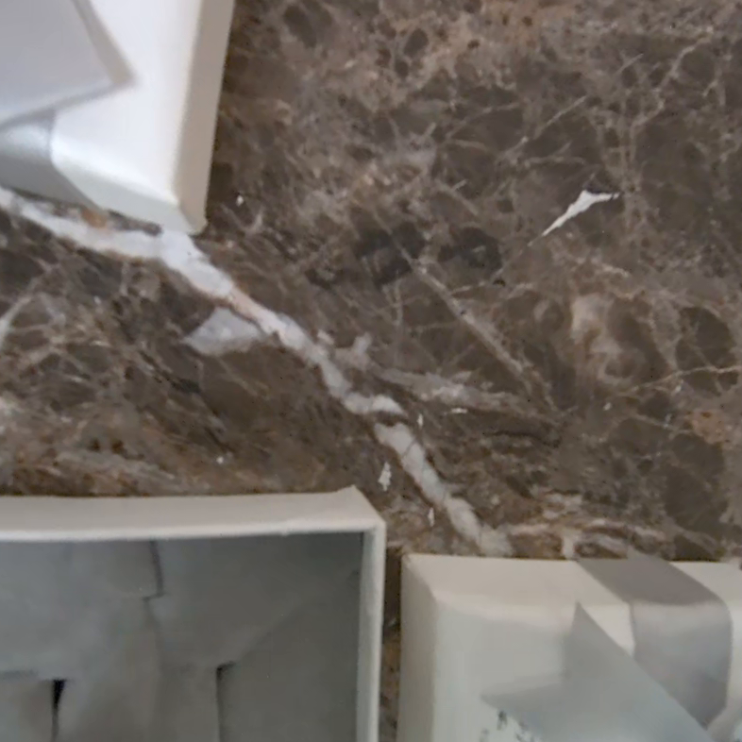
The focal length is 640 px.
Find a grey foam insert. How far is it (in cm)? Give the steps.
Pixel: (5, 607)
Edges: (28, 542), (31, 673)
Size in the image = √((31 − 28)² + (673 − 542)²) = 131 px
Physical size ≈ 1.8 cm
Depth = focal length × physical size / size in the image = 640 × 1.8 / 131 = 8.8 cm
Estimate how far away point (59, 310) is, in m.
0.118
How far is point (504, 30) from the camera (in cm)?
13.0
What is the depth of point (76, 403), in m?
0.119
